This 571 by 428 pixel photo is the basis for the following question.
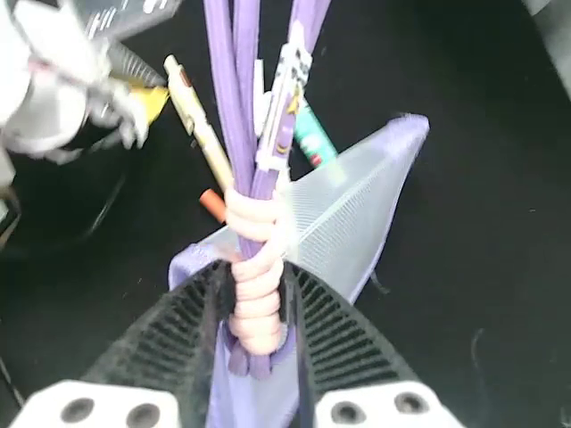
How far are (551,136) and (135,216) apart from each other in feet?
1.329

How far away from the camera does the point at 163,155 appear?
1.014ft

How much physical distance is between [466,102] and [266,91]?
0.194 meters

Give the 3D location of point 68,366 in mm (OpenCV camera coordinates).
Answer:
(-146, 106, 278)

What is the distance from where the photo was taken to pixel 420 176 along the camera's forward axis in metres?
0.366

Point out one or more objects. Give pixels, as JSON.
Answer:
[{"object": "purple mesh pouch", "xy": [349, 214]}]

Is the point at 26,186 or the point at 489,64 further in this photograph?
the point at 489,64

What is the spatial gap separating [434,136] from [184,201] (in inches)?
9.22

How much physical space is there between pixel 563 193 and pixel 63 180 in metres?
0.453

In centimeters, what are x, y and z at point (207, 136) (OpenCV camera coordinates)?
(-5.8, -5.8, 31.5)

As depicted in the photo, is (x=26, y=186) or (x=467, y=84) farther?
(x=467, y=84)

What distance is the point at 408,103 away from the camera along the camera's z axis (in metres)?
0.370

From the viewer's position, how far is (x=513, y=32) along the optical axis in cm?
41.1

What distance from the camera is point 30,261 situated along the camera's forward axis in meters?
0.280

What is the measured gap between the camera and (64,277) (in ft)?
0.930

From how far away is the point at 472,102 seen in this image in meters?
0.389

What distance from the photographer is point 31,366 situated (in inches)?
10.74
